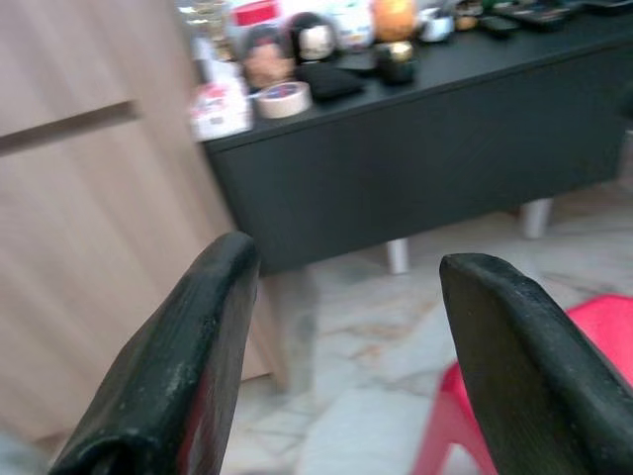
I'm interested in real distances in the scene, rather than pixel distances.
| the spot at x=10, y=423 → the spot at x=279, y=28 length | 99.5 centimetres |
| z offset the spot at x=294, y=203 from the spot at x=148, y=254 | 20.5 centimetres |
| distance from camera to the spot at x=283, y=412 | 89.3 centimetres |
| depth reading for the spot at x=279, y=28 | 85.4 centimetres |
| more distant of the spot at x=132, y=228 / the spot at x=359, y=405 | the spot at x=359, y=405 |
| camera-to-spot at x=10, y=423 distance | 81.2 centimetres |
